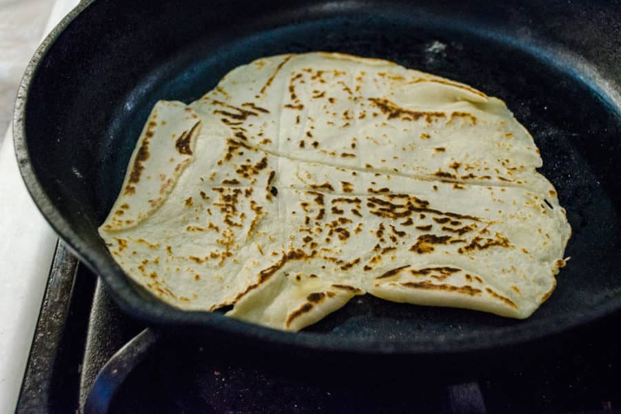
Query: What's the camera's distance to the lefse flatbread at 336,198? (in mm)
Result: ~364 mm.
